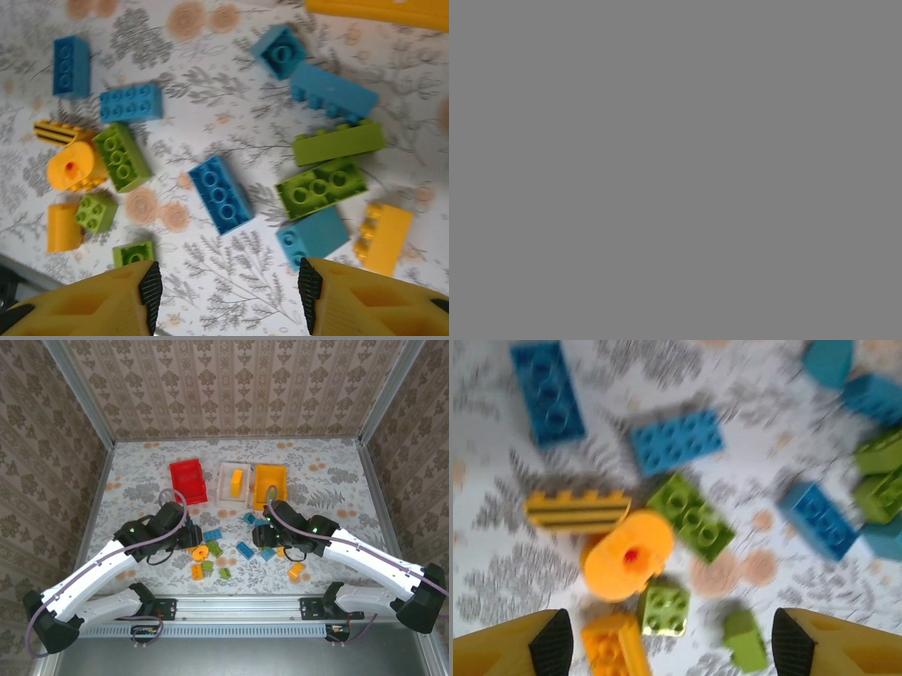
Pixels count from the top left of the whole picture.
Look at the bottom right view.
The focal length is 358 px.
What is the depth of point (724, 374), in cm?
27.8
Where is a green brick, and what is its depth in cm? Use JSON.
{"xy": [690, 518], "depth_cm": 24.9}
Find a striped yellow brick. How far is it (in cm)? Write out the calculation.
Pixel: (576, 510)
Opposite edges: (525, 512), (627, 512)
Apparent size = 627 - 525 = 102 px
Actual size: about 5.9 cm
Depth = focal length * actual size / apparent size = 358 * 5.9 / 102 = 20.7 cm
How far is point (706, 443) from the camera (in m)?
0.253
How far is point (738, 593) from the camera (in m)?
0.281
